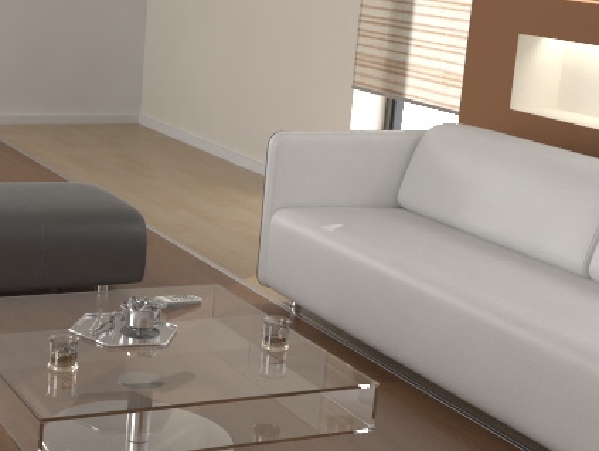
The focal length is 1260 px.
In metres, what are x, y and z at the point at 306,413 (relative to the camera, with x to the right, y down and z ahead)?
(0.02, 0.49, 3.29)

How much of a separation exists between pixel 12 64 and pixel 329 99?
8.75 feet

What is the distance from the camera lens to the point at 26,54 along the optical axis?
8.41m

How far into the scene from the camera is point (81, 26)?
857 centimetres

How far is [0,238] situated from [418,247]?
1462mm

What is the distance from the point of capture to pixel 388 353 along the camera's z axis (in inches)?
163

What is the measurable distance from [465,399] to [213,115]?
14.6 feet

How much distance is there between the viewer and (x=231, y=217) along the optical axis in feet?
20.5

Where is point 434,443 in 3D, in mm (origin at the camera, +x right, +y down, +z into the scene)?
(377, 618, 3661)

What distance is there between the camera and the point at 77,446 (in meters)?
2.93

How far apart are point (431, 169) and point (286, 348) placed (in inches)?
66.5

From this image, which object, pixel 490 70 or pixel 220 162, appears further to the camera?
pixel 220 162

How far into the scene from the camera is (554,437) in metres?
3.49

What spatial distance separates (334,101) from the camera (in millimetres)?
6750

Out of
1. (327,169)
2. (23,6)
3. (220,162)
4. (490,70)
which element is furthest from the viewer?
(23,6)

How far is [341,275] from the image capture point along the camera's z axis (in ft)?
14.3

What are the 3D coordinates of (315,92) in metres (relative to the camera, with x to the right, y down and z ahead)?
(0.08, -0.72, 6.92)

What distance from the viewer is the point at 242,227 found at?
19.9ft

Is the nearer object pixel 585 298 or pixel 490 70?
pixel 585 298

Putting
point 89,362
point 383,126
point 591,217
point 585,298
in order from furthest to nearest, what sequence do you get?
1. point 383,126
2. point 591,217
3. point 585,298
4. point 89,362

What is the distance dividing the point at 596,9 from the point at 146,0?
446 centimetres

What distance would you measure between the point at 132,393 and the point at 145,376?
0.12 metres
